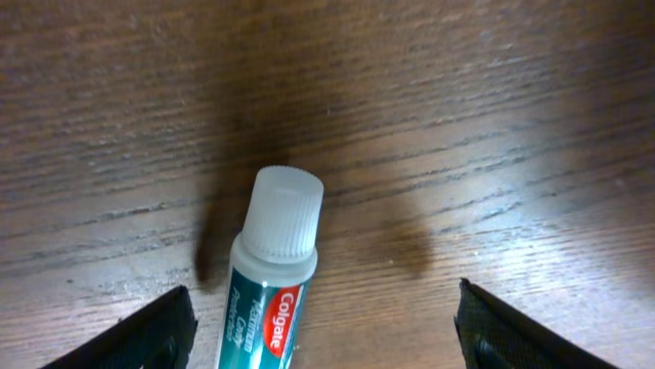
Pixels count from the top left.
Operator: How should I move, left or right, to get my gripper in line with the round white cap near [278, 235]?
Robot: Going by the photo, left.
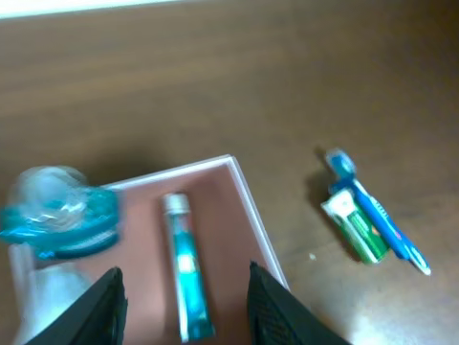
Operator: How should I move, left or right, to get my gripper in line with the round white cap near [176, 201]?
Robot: Going by the photo, left.
